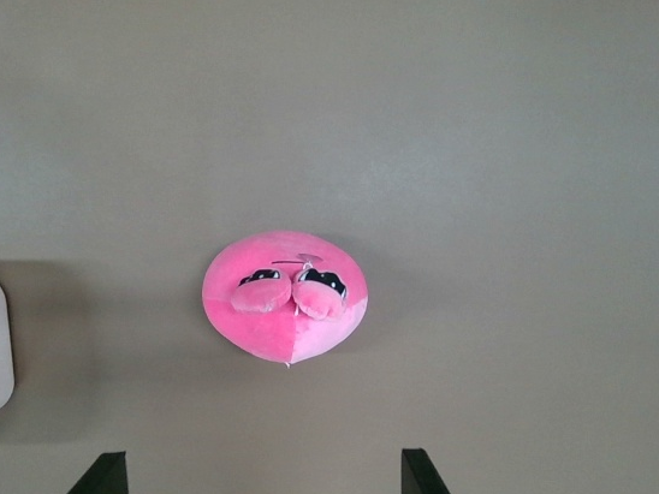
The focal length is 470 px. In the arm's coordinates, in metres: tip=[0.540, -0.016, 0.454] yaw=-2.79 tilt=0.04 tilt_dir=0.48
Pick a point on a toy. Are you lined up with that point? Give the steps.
Toy: at (284, 292)
Where the gripper would land: (295, 312)
Error right in the picture ≈ -0.009 m
Error up in the picture ≈ 0.024 m
Picture right, in the arm's axes = (cos(yaw), sin(yaw)) = (cos(-2.79), sin(-2.79)) = (-0.939, -0.344)
Picture up, in the arm's axes = (-sin(yaw), cos(yaw)) = (0.344, -0.939)
Move = error right × picture right + error up × picture up = -0.009 × (-0.939, -0.344) + 0.024 × (0.344, -0.939) = (0.017, -0.019) m
Goal = tip + move = (0.540, -0.016) + (0.017, -0.019) = (0.557, -0.035) m
Length of the move = √(0.017² + (-0.019)²) = 0.025 m
Lined up (within 0.02 m)? 0.025 ≥ 0.02, so no
